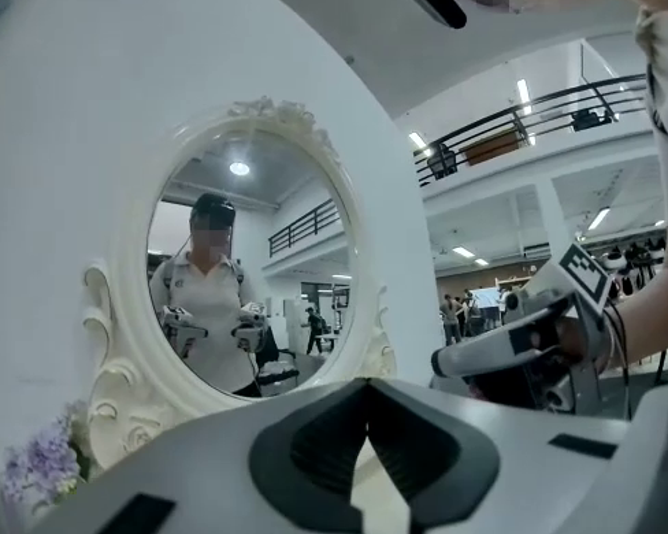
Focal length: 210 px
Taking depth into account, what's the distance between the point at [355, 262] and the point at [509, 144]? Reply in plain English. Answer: The straight-line distance between the point at [355, 262] and the point at [509, 144] is 327.2 cm.
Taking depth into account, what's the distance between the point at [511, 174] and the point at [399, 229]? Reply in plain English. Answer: The straight-line distance between the point at [511, 174] and the point at [399, 229] is 242.1 cm.
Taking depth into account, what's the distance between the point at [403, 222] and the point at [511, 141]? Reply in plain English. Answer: The straight-line distance between the point at [403, 222] and the point at [511, 141] is 313.5 cm.
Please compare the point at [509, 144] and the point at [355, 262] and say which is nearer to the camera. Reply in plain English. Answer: Of the point at [509, 144] and the point at [355, 262], the one in front from the camera's view is the point at [355, 262].
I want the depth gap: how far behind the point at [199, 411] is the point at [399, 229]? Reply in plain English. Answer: Depth-wise, the point at [399, 229] exceeds the point at [199, 411] by 51.4 cm.
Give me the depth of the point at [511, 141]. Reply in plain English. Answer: From where the picture was taken, the point at [511, 141] is about 211.9 cm away.
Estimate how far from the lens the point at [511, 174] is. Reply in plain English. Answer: The point at [511, 174] is at a depth of 186.8 cm.
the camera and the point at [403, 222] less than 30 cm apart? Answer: no
